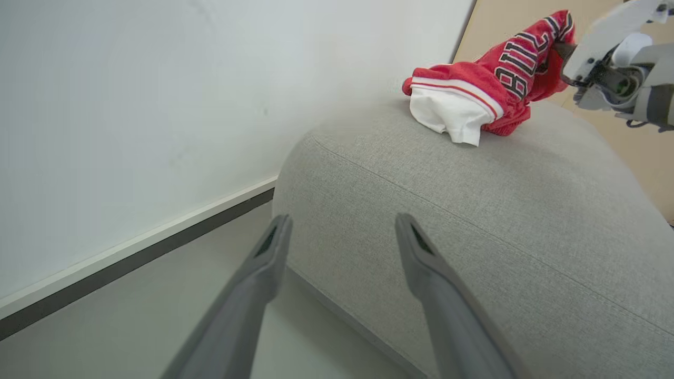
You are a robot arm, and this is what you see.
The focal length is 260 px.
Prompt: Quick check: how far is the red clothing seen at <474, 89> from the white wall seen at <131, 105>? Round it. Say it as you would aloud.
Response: Forty-nine centimetres

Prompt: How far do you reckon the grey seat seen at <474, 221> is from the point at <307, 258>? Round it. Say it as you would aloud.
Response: Twenty-four centimetres

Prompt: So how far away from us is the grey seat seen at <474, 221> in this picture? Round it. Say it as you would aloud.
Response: Twenty-seven centimetres

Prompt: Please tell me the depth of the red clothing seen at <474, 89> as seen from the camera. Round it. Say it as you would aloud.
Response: Thirty-five centimetres

